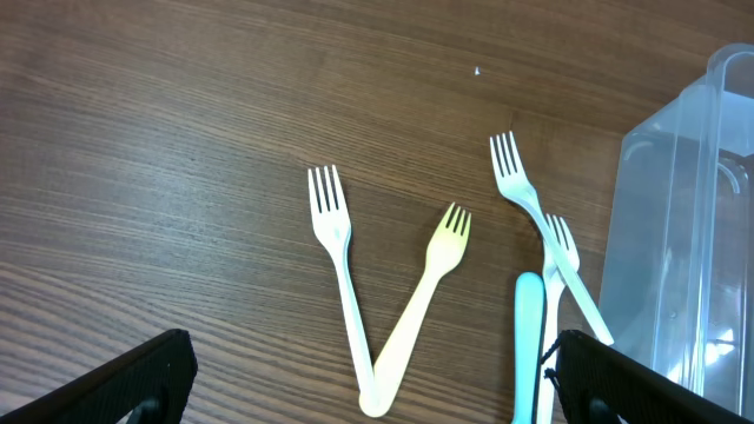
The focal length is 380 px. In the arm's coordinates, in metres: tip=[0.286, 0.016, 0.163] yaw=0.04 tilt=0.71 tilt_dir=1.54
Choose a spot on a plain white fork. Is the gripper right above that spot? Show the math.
Plain white fork: pixel (331, 222)
Going straight down, the gripper lands at: (358, 326)
Offset right in the picture ≈ -0.020 m
Offset up in the picture ≈ 0.072 m
Picture right, in the arm's axes = (cos(yaw), sin(yaw)) = (cos(0.04), sin(0.04)) = (0.999, 0.040)
Picture up, in the arm's axes = (-sin(yaw), cos(yaw)) = (-0.040, 0.999)
Move = offset right · picture right + offset up · picture up = -0.020 · (0.999, 0.040) + 0.072 · (-0.040, 0.999) = (-0.023, 0.071) m
Goal = tip + move = (0.286, 0.016) + (-0.023, 0.071) = (0.263, 0.087) m
Length of the move = √((-0.023)² + 0.071²) = 0.075 m
Lined up (within 0.02 m)? 0.075 ≥ 0.02, so no
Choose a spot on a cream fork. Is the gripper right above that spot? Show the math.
Cream fork: pixel (445, 247)
Going straight down, the gripper lands at: (358, 326)
Offset right in the picture ≈ 0.062 m
Offset up in the picture ≈ 0.055 m
Picture right, in the arm's axes = (cos(yaw), sin(yaw)) = (cos(0.04), sin(0.04)) = (0.999, 0.040)
Picture up, in the arm's axes = (-sin(yaw), cos(yaw)) = (-0.040, 0.999)
Move = offset right · picture right + offset up · picture up = 0.062 · (0.999, 0.040) + 0.055 · (-0.040, 0.999) = (0.060, 0.057) m
Goal = tip + move = (0.286, 0.016) + (0.060, 0.057) = (0.346, 0.073) m
Length of the move = √(0.060² + 0.057²) = 0.083 m
Lined up (within 0.02 m)? 0.083 ≥ 0.02, so no
